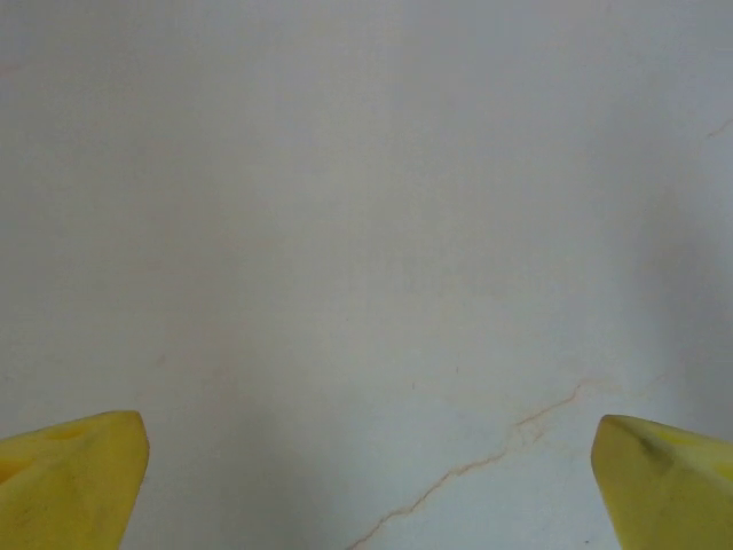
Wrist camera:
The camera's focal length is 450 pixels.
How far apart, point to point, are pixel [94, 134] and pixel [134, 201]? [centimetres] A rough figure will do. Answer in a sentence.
It comes to 4 cm.

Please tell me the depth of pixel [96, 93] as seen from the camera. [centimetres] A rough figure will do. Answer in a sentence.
It's about 20 cm away.

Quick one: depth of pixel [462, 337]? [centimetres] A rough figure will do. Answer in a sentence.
The camera is 16 cm from pixel [462, 337].

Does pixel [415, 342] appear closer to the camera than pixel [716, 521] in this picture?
Nope

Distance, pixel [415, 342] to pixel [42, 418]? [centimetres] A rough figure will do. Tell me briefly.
Roughly 13 cm.

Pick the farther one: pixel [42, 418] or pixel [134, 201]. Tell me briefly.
pixel [134, 201]

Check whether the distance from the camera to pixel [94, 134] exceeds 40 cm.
Nope

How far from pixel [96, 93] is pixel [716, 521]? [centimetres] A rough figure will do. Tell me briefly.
Somewhere around 24 cm.

